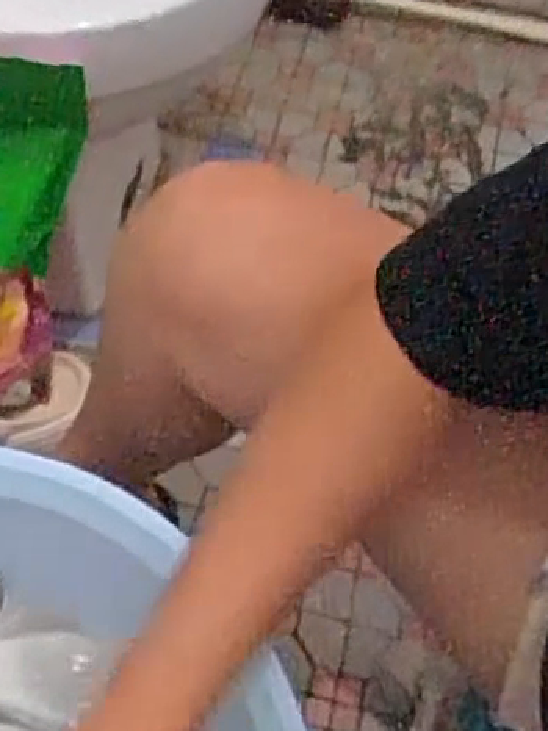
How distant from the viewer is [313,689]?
31.71 inches

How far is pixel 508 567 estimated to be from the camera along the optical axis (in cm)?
50.2

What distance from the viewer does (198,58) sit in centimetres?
65.0

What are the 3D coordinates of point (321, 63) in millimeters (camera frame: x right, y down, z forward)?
(56, -356, 1127)

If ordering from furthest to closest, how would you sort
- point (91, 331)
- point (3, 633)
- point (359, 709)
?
1. point (91, 331)
2. point (359, 709)
3. point (3, 633)

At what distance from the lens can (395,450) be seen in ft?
1.351

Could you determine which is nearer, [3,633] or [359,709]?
[3,633]

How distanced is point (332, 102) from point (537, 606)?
75.6 centimetres

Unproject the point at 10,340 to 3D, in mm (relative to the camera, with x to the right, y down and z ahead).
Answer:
(-211, -21, 784)

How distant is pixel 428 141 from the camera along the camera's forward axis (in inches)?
43.04

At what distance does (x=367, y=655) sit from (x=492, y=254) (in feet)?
1.608

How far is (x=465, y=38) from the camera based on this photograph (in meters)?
1.179

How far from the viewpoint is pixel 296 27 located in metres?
1.164

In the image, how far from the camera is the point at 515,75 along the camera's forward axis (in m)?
1.147

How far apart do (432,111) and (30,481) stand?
75.2 centimetres

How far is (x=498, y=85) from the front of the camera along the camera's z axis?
1.142 meters

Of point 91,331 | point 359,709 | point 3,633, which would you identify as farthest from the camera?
point 91,331

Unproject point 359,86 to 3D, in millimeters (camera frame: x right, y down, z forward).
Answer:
(100, -327, 1127)

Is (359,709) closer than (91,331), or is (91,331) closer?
(359,709)

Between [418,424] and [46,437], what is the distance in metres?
0.492

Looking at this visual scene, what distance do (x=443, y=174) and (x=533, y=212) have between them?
683 mm

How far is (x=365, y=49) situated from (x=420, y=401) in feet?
2.745
